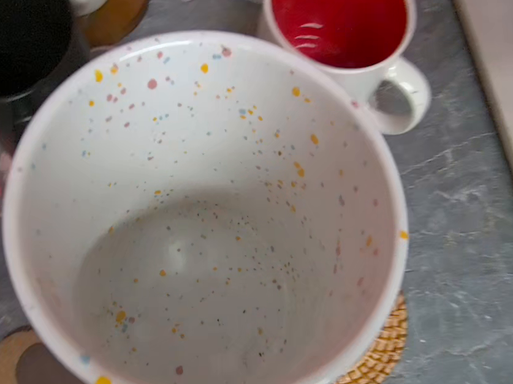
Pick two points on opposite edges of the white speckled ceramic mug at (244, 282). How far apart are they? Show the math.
Physical size ≈ 7.6 cm
Endpoints: (69, 369), (404, 204)
Size in the image = √((404 - 69)² + (369 - 204)²) = 373 px
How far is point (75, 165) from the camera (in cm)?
10.9
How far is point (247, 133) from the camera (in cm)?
12.5
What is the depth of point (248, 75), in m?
0.11
